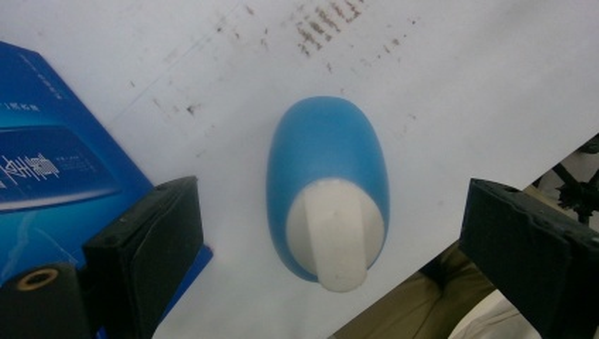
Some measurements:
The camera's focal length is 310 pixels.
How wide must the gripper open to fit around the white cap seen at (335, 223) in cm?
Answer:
3.2 cm
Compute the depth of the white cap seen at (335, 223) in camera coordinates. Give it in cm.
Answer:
9.5 cm
